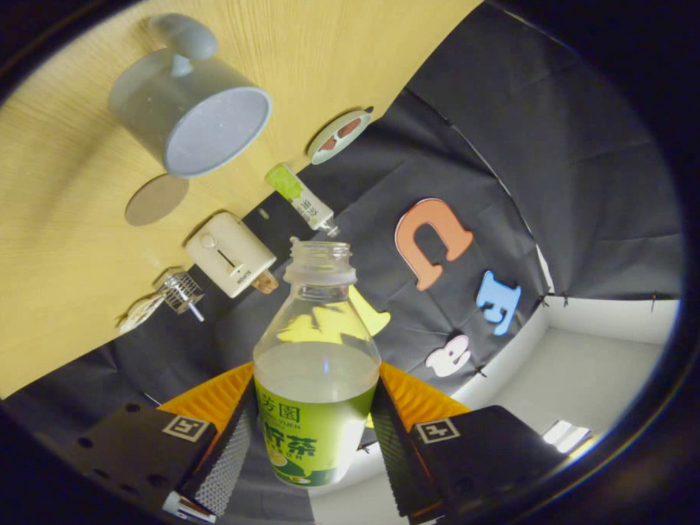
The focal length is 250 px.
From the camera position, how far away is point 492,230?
3.102 feet

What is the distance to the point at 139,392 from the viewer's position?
1.936ft

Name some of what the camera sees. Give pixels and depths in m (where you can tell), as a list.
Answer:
- grey cup [190, 112]
- little dish [339, 137]
- white toaster-like box [228, 255]
- small green-capped bottle [299, 198]: 0.510 m
- round brown coaster [157, 199]
- clear bottle [316, 350]

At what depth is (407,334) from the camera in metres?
0.95

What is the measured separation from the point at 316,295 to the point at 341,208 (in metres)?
0.71

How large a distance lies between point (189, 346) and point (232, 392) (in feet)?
2.90

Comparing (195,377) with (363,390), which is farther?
(195,377)

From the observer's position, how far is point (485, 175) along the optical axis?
0.87m

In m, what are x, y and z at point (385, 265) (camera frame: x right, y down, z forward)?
(0.125, 0.014, 0.866)

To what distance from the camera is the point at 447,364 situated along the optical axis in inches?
41.34

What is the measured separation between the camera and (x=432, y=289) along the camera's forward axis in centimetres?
94.5

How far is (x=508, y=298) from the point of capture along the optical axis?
1.08m

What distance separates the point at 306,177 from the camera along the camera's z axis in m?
0.73

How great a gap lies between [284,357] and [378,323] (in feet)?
2.76

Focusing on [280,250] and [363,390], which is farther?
[280,250]

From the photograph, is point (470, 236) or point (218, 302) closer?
point (218, 302)

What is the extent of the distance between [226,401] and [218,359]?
0.88m

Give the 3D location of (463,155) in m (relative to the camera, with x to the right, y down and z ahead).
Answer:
(0.473, -0.485, 0.834)
